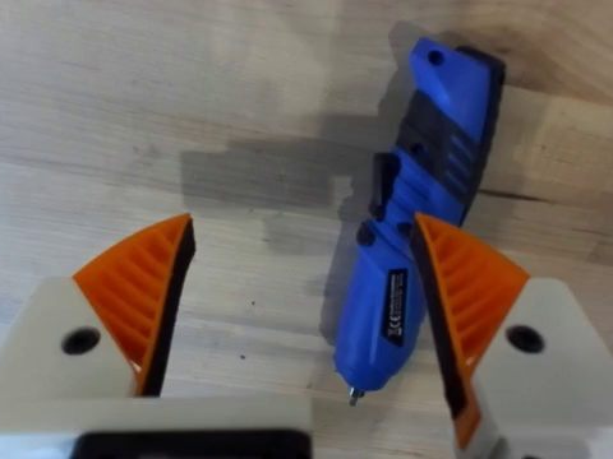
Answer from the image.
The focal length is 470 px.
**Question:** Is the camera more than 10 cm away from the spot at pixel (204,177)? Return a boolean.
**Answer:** True

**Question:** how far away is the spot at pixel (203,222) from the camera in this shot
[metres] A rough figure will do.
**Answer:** ~0.28 m

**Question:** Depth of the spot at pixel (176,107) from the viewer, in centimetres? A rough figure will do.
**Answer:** ~25 cm

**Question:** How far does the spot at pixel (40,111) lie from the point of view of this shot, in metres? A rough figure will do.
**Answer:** ~0.24 m

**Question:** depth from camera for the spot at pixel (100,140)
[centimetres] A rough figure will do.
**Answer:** ~25 cm

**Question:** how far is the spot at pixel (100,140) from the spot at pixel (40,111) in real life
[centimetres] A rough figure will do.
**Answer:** ~3 cm

